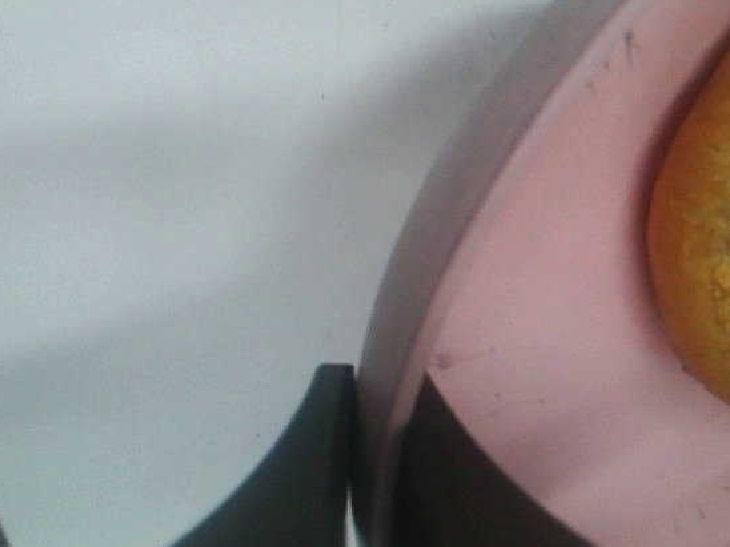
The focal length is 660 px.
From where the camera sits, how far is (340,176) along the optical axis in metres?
0.220

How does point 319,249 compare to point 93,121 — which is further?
point 319,249

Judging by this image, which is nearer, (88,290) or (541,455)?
(541,455)

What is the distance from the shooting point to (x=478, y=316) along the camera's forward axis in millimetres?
111

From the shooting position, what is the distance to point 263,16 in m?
0.192

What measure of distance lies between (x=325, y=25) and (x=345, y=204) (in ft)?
0.190

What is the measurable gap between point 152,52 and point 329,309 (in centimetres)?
10.3

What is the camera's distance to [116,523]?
0.228 meters

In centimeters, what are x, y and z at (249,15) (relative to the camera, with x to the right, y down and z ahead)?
(-3.3, -7.5, 19.0)

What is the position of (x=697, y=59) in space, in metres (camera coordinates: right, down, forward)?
(0.055, -0.036, 0.110)

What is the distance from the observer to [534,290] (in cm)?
11.4

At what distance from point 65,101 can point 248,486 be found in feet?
0.457

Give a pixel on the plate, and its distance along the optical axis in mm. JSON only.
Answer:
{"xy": [540, 332], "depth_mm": 118}

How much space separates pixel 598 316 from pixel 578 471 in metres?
0.033

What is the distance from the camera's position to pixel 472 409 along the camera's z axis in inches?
4.64

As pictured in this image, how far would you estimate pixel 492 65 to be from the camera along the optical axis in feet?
0.760

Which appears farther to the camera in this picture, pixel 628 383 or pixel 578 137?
pixel 628 383

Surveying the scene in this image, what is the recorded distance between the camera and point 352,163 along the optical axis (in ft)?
0.724
